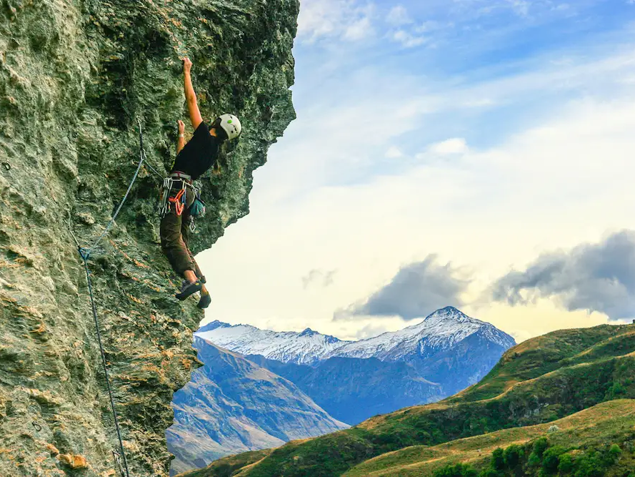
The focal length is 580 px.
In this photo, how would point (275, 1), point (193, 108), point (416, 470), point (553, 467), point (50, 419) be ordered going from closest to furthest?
point (50, 419) → point (193, 108) → point (275, 1) → point (553, 467) → point (416, 470)

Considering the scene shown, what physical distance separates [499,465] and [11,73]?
64302 mm

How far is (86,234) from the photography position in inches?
445

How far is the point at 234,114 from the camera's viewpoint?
17.1 meters

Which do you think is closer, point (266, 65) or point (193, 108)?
point (193, 108)

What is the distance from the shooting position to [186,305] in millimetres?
13826

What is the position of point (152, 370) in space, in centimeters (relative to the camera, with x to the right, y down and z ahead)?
(-343, 273, 1205)

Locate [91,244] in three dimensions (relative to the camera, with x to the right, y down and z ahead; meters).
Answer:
(-4.41, 0.12, 11.34)

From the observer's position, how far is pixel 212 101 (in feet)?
50.7

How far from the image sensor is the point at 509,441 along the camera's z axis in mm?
76019

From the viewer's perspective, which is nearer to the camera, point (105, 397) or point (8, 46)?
point (8, 46)

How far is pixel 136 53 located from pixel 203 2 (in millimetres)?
2881

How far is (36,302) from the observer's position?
8836 millimetres

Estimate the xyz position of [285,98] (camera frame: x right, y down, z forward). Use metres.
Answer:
(-1.08, -4.72, 19.53)

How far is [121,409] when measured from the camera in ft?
36.9

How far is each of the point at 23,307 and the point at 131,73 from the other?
247 inches

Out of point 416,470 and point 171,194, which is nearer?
point 171,194

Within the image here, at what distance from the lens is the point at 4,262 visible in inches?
337

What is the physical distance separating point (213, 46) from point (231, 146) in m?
3.22

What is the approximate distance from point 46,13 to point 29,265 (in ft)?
14.7

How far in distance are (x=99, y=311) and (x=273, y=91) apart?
10133 mm

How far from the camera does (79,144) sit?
37.7 ft

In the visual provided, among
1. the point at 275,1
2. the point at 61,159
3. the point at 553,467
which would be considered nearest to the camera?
the point at 61,159
